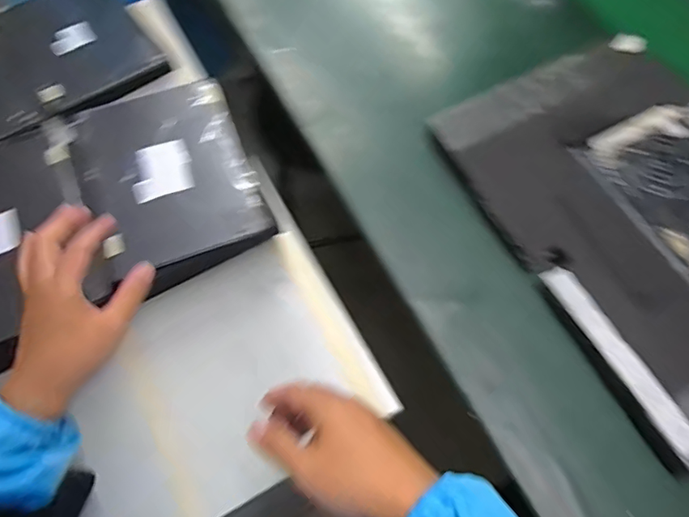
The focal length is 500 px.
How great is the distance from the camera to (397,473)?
326 mm

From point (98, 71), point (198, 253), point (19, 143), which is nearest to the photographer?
point (198, 253)

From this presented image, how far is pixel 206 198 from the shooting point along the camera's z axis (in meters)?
0.577

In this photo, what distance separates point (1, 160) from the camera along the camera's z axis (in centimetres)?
61.9

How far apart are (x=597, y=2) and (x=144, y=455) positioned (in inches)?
51.84

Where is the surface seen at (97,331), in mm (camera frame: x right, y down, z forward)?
(-204, 61, 425)

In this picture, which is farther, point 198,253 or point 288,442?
point 198,253

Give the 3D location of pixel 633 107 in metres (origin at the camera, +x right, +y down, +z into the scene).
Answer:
(0.297, -0.155, 0.503)

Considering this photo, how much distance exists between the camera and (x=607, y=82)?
1.683ft

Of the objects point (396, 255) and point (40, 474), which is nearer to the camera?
point (40, 474)

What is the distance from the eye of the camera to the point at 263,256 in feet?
1.990

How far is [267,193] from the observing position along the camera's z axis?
1.987 ft

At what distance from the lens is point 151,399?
542mm

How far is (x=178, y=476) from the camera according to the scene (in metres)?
0.510

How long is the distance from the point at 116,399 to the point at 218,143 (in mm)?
310

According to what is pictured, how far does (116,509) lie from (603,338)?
481 mm

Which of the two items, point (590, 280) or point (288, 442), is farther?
point (590, 280)

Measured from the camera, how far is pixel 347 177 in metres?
0.526

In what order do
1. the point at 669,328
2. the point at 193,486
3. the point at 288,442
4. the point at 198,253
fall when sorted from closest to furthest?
the point at 288,442
the point at 669,328
the point at 193,486
the point at 198,253

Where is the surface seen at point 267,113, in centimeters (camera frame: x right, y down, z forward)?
(-18.1, -34.4, 121.5)

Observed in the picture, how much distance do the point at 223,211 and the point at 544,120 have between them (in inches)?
14.01

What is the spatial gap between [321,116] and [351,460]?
367 millimetres

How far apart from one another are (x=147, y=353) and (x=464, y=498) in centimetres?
38.3
